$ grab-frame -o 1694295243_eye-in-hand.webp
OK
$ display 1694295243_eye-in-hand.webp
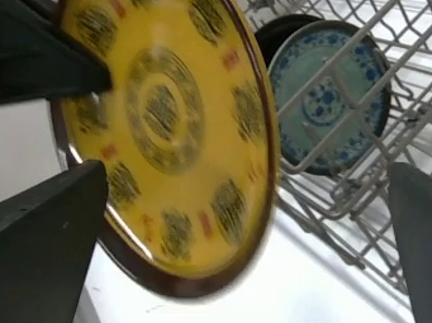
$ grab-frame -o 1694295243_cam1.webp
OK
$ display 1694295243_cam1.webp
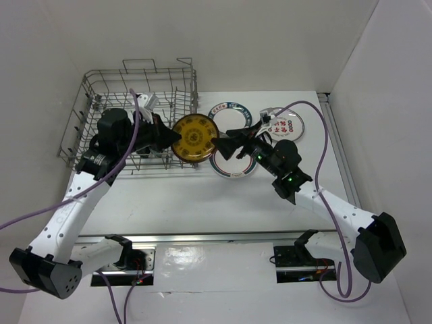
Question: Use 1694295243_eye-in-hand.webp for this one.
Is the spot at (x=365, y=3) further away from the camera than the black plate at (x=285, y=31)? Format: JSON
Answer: {"answer": true}

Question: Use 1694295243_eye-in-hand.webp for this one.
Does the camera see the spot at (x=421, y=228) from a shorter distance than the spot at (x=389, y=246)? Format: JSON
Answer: {"answer": true}

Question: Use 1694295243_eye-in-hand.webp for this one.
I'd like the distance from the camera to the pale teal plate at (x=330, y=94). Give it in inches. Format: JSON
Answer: {"answer_in": 18.6}

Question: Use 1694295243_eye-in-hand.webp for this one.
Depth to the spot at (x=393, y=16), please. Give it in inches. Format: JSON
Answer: {"answer_in": 25.3}

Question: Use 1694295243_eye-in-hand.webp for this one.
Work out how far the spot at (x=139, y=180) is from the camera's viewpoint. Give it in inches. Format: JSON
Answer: {"answer_in": 9.3}

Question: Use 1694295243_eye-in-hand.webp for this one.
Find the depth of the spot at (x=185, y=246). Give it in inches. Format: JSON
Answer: {"answer_in": 8.6}

